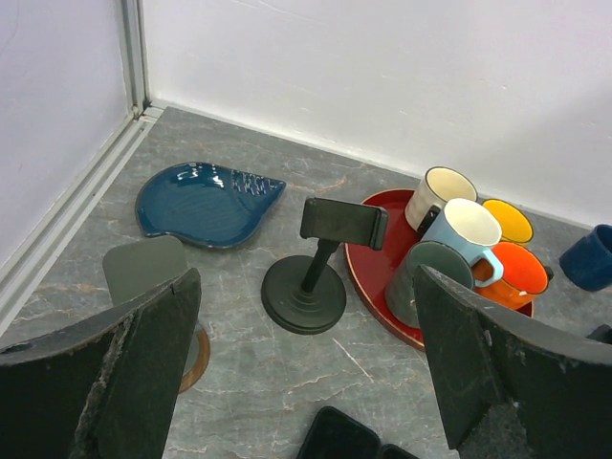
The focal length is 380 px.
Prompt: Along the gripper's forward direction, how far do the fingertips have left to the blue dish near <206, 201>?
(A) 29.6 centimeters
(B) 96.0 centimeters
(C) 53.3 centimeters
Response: A

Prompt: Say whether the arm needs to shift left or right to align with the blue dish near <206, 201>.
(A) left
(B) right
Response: A

